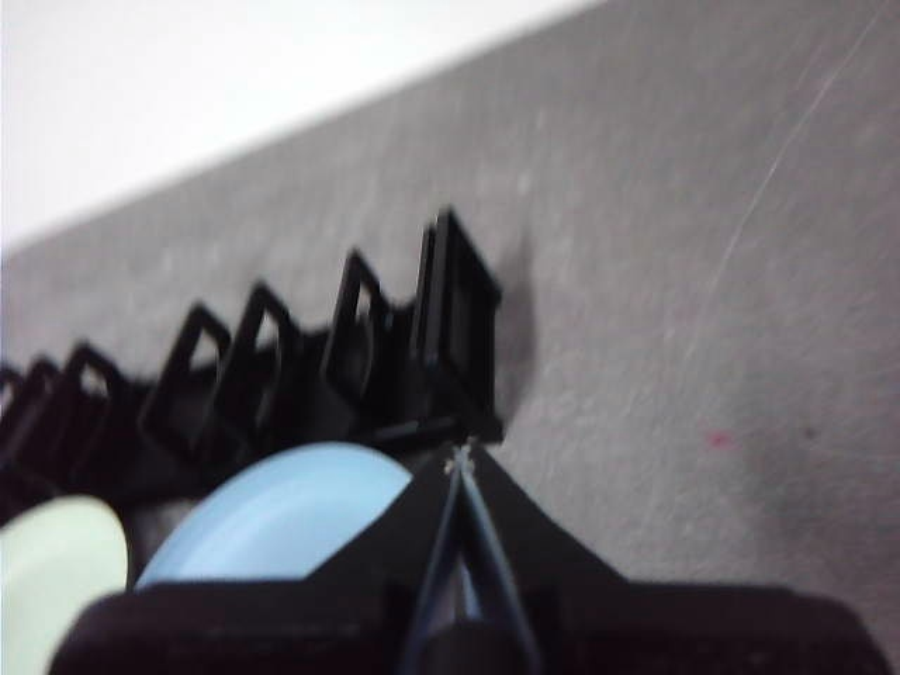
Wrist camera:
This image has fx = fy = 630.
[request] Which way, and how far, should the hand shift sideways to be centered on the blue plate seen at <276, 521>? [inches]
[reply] 4.0 in left
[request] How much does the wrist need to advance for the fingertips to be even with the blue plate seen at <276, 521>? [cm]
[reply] around 18.3 cm
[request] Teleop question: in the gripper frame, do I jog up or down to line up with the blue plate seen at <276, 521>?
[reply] down
